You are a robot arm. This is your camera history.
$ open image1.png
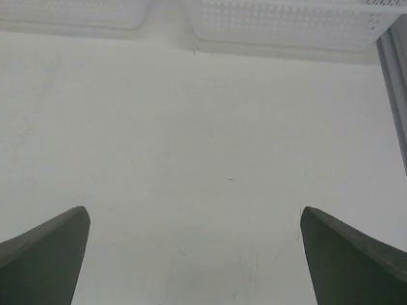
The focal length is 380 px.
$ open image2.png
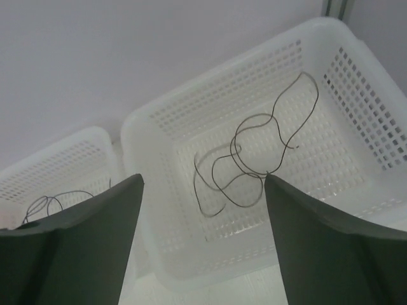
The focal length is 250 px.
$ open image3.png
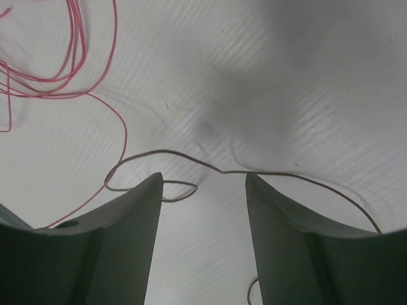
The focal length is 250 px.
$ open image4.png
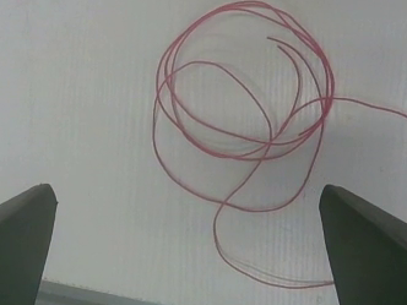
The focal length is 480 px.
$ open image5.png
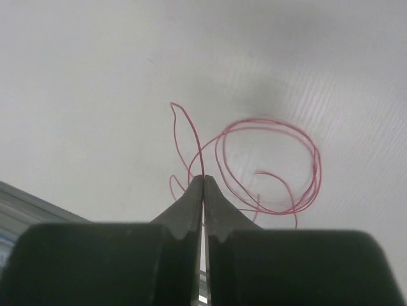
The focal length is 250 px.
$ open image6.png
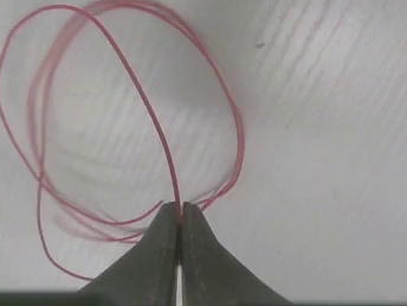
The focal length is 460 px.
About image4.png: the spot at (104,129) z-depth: 0.336 metres
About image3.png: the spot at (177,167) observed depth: 0.204 metres
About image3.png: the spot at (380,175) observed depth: 0.176 metres
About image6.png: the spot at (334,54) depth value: 0.186 metres
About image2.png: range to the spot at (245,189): 0.434 metres
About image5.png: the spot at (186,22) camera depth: 0.226 metres
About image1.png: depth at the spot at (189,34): 0.634 metres
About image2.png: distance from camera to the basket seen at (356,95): 0.348 metres
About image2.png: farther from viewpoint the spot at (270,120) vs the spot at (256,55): the spot at (270,120)
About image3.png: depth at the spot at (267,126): 0.176 metres
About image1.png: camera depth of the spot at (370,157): 0.494 metres
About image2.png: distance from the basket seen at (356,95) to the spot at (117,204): 0.362 metres
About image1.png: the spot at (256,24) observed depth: 0.560 metres
